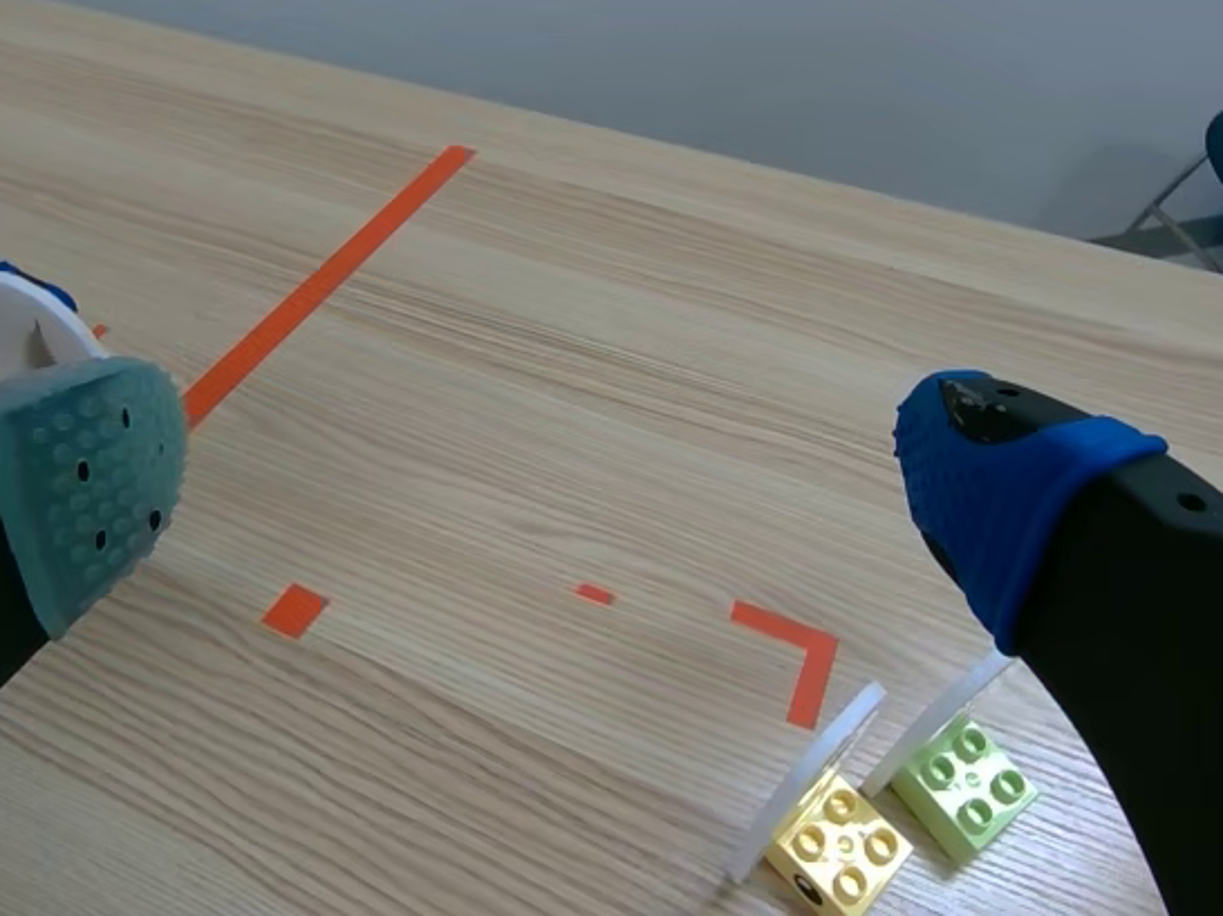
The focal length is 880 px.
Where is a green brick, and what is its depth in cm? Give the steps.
Location: (962, 787)
Opposite edges: (924, 823), (1003, 753)
Size in pixels = sqrt((1003 - 924)**2 + (823 - 753)**2) = 106 px
Actual size ~ 3.5 cm
Depth = focal length * actual size / size in pixels = 880 * 3.5 / 106 = 29.1 cm
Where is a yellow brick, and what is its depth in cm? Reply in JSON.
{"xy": [834, 849], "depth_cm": 27.0}
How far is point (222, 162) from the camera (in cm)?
57.0
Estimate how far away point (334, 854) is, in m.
0.289
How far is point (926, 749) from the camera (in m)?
0.295
